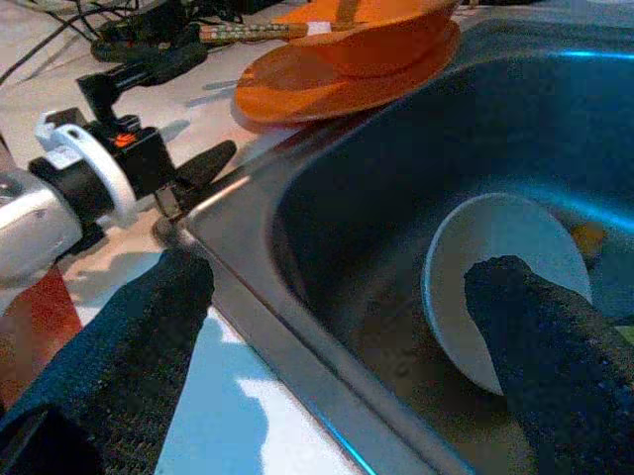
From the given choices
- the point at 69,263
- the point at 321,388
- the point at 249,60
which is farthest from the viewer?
the point at 249,60

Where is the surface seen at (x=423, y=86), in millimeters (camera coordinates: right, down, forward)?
(99, -133, 358)

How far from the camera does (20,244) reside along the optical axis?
0.668 ft

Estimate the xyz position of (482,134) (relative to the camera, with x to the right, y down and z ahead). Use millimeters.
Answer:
(177, -104, 414)

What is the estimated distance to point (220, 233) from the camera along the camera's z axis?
250 mm

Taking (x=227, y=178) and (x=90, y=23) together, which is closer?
(x=227, y=178)

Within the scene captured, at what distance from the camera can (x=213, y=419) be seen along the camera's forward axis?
0.168 m

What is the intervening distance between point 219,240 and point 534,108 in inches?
13.30

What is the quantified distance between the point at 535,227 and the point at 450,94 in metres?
0.148

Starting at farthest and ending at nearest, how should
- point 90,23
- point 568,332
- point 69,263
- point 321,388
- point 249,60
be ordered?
point 90,23 → point 249,60 → point 69,263 → point 321,388 → point 568,332

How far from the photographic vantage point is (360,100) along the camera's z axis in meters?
0.342

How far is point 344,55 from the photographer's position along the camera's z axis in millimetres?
354

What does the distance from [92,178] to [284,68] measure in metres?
0.249

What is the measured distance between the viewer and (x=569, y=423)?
0.214 feet

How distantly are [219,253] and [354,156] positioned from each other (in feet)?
0.519

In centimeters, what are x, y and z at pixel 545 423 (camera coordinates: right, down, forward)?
(4.2, 3.5, 7.1)

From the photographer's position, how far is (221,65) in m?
0.469

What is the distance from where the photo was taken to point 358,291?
39.3 centimetres

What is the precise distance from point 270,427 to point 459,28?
0.393 metres

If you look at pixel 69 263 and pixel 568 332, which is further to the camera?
pixel 69 263

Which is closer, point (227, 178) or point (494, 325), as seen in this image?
point (494, 325)

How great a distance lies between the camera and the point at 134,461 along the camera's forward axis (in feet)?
0.214

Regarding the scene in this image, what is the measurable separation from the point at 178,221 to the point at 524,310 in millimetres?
235
